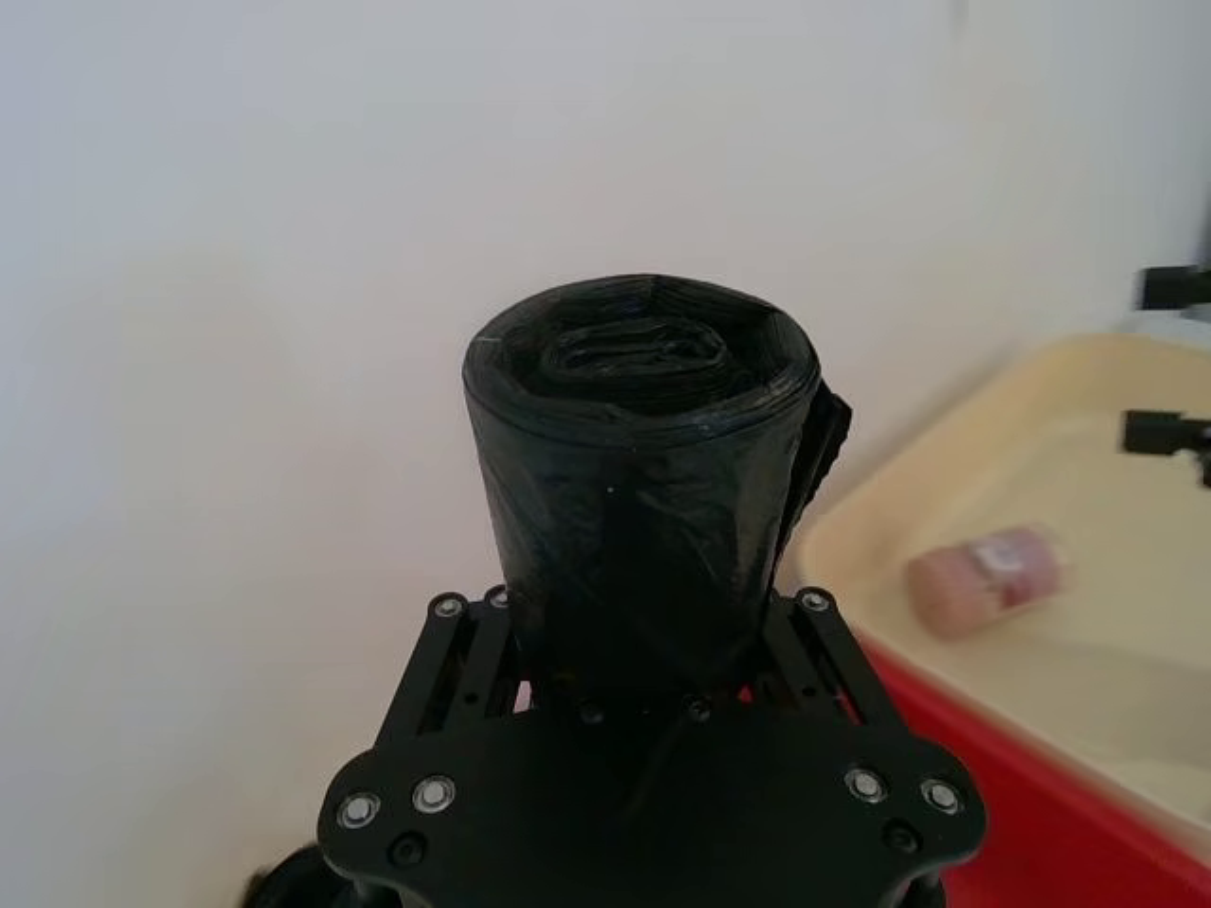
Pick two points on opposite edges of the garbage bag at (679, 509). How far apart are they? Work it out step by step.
Physical span ≈ 7.2 cm
Edges: (630, 277), (715, 676)
Span in pixels = sqrt((715 - 630)^2 + (676 - 277)^2) = 408 px
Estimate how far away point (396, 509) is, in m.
0.285
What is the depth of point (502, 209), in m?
0.280
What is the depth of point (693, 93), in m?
0.318
